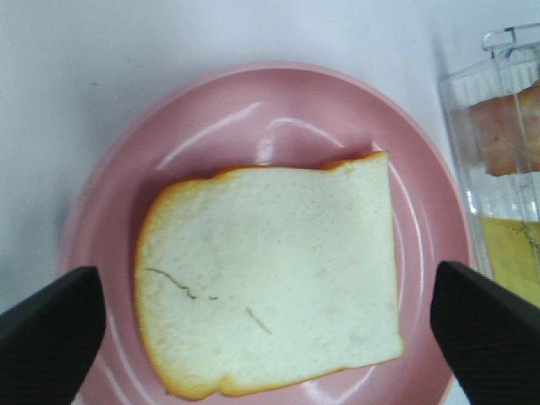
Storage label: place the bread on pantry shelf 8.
> How far forward until the jaws are level with the slice near 271,278, in inches? No need to be exact. Just the number.
2
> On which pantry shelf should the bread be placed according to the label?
Shelf 8.
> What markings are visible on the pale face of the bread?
The pale face of the bread bears a few short, thin, dark lines.
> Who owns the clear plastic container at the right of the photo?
The owner of the clear plastic container cannot be determined from the photo.
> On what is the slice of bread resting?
The slice of bread is resting on a round pink dish.
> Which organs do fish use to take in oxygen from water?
Gills.
